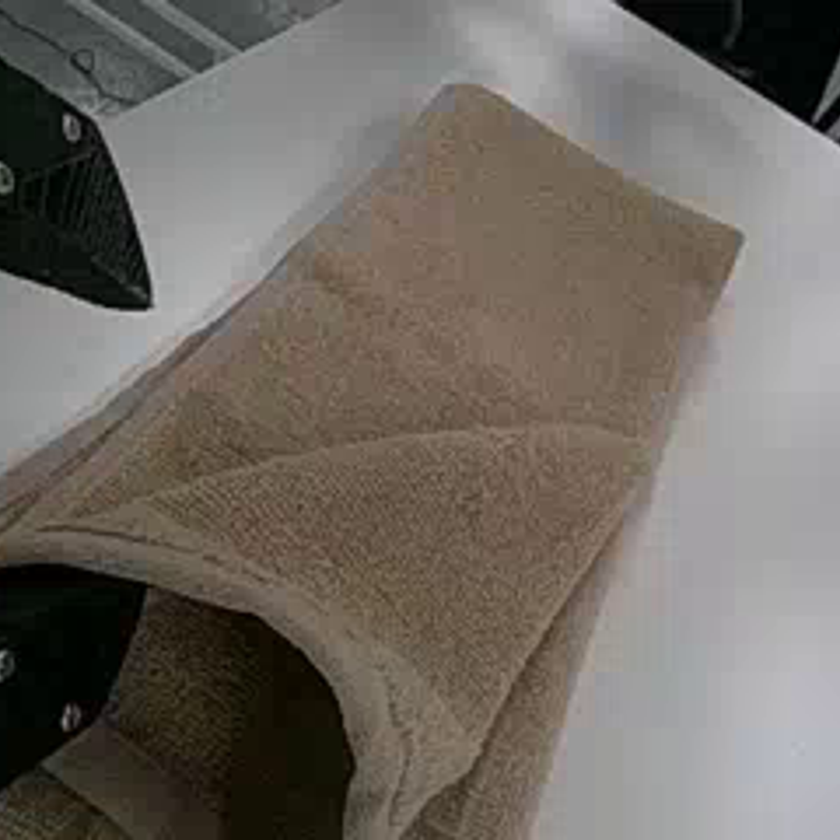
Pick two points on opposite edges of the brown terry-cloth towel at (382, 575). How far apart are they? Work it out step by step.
Real size ≈ 18.1 cm
Opposite edges: (187, 348), (544, 765)
Size in the image = sqrt((544 - 187)^2 + (765 - 348)^2) = 549 px
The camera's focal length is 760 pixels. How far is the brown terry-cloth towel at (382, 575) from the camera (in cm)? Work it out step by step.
Depth = focal length * real size / size in the image = 760 * 18.1 / 549 = 25.1 cm
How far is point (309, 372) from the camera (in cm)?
27.8
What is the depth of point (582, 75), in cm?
54.4
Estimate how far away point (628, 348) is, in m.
0.35
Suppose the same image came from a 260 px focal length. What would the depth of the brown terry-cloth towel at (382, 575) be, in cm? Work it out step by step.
Depth = focal length * real size / size in the image = 260 * 18.1 / 549 = 8.6 cm
